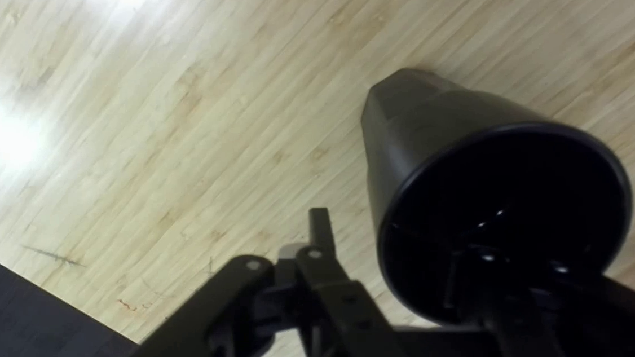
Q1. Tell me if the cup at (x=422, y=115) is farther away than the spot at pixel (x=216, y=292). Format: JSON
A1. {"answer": true}

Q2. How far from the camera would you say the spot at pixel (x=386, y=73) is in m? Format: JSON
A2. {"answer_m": 0.241}

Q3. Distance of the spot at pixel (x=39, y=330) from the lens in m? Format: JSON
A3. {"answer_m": 1.440}

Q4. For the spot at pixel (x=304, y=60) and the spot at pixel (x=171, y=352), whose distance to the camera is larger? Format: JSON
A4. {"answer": "spot at pixel (x=304, y=60)"}

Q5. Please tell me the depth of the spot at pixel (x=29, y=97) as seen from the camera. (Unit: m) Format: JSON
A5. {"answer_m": 0.241}

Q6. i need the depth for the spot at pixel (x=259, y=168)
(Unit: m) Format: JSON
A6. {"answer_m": 0.267}

